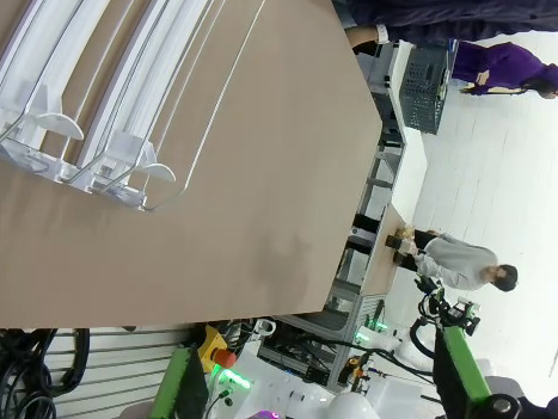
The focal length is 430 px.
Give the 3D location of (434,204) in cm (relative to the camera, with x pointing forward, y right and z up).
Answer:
(441.6, 164.9, 5.3)

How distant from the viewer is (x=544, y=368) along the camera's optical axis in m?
3.52

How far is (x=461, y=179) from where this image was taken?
436.0 centimetres

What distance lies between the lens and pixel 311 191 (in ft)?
2.90

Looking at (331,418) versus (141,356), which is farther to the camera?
(331,418)

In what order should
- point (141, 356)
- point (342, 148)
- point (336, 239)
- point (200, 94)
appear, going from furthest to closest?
point (336, 239), point (342, 148), point (141, 356), point (200, 94)

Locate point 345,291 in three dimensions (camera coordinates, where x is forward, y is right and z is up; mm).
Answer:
(2633, 412, -511)

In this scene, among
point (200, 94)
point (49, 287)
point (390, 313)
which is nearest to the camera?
point (49, 287)

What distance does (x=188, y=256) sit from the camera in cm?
56.4

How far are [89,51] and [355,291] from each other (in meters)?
2.43

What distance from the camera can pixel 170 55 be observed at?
42.0 cm

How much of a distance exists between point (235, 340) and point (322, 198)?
0.42m

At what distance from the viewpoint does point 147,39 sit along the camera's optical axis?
15.20 inches

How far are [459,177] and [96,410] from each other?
14.435ft

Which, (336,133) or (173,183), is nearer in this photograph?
(173,183)

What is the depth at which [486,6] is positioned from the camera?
2.258 ft

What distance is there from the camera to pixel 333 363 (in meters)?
2.62

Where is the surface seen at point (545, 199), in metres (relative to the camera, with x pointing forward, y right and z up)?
(3.940, 2.773, 0.105)

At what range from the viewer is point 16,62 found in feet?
0.89

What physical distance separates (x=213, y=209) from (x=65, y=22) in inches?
13.40

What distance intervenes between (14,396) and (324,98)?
72.9cm

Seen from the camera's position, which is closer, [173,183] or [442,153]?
[173,183]

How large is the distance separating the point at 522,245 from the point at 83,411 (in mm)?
4340
